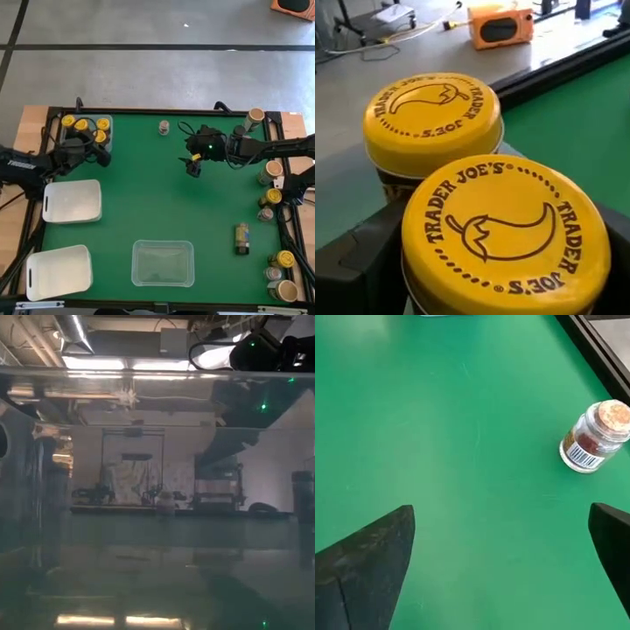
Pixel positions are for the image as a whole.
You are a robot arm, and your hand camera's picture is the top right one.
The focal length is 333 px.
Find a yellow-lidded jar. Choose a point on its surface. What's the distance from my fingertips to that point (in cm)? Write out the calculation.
Where the fingertips would meet: at (495, 208), depth ≈ 11.0 cm
Yellow-lidded jar: at (504, 236), depth ≈ 7.3 cm
Forward = object depth - fingertip depth = 7.3 - 11.0 = -3.7 cm
Right of the fingertips ≈ -0.1 cm
Down from the fingertips ≈ 0.0 cm
Total distance = √(forward² + right² + down²) = √((-3.7)² + (-0.1)² + 0.0²) = 3.7 cm
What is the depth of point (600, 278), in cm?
6.7
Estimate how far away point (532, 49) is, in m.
2.322
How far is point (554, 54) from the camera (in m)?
2.240
